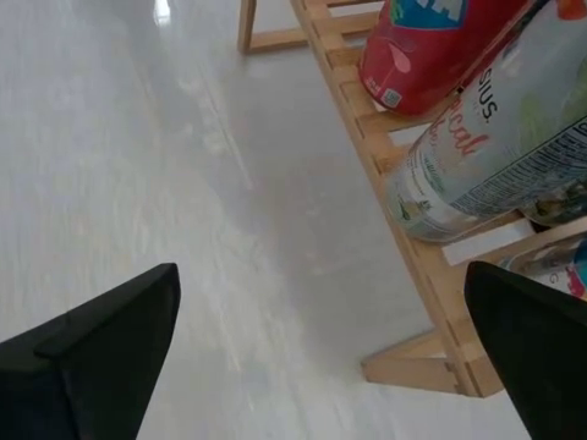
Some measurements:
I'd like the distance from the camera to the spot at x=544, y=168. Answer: Approx. 5.8 in.
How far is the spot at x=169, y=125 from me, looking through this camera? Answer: Approx. 16.2 in.
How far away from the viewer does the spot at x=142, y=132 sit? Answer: Approx. 15.9 in.
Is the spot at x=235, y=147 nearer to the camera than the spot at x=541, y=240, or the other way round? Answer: The spot at x=541, y=240.
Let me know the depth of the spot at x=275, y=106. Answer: Approx. 17.6 in.
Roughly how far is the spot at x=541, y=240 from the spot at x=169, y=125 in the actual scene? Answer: Approx. 13.6 in.
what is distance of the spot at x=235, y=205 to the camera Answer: Approx. 15.6 in.
